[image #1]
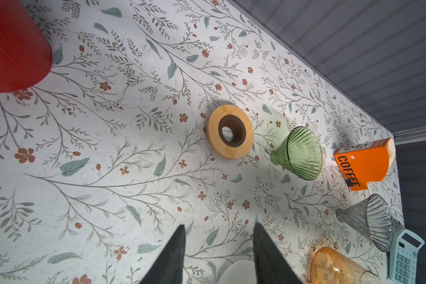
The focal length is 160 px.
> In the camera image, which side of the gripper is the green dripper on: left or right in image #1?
right
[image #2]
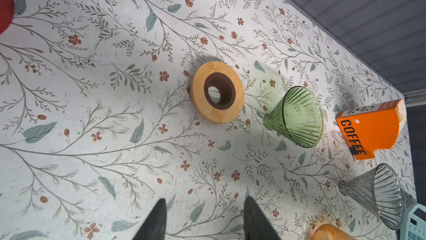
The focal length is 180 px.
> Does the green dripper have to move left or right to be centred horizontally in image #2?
left
